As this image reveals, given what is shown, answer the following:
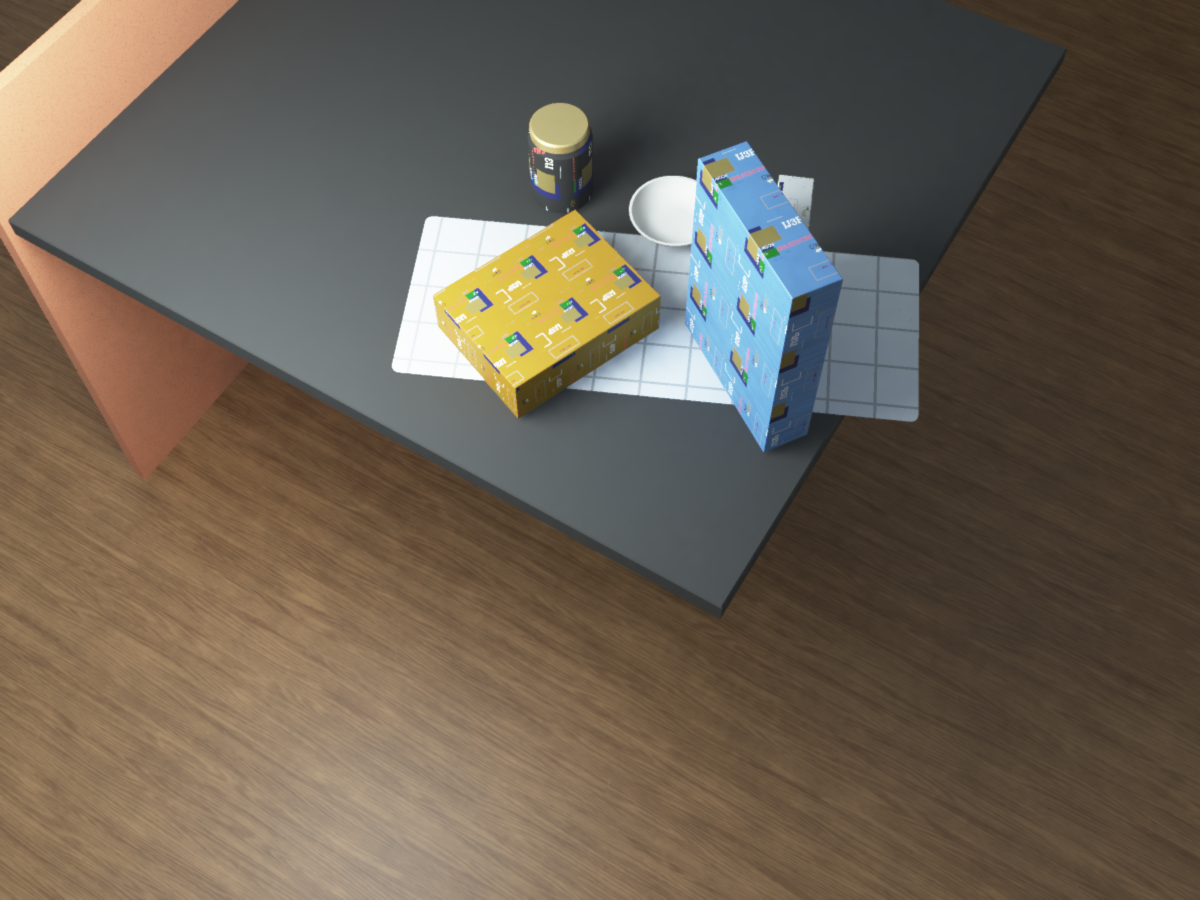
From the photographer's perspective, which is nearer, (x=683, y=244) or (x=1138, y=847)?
(x=683, y=244)

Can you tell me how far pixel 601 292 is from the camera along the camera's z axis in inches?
65.11

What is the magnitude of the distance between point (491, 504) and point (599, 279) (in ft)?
2.430

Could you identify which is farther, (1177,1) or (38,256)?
(1177,1)

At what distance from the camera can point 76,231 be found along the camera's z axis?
70.35 inches

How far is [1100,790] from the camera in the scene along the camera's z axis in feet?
6.820

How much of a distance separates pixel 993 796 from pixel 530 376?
3.268 ft

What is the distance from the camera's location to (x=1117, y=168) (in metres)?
2.683

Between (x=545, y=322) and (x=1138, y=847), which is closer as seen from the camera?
(x=545, y=322)

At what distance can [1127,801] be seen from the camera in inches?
81.50

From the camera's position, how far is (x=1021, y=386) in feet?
7.990

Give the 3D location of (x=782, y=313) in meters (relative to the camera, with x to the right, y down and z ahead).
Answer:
(0.179, -0.134, 1.406)

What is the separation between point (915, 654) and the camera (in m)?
2.188

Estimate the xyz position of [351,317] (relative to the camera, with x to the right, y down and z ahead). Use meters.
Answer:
(-0.298, -0.159, 1.718)

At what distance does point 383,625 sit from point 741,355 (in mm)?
897

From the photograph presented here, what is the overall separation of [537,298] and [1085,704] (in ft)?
3.588

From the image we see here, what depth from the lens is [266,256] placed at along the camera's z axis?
176.5 centimetres
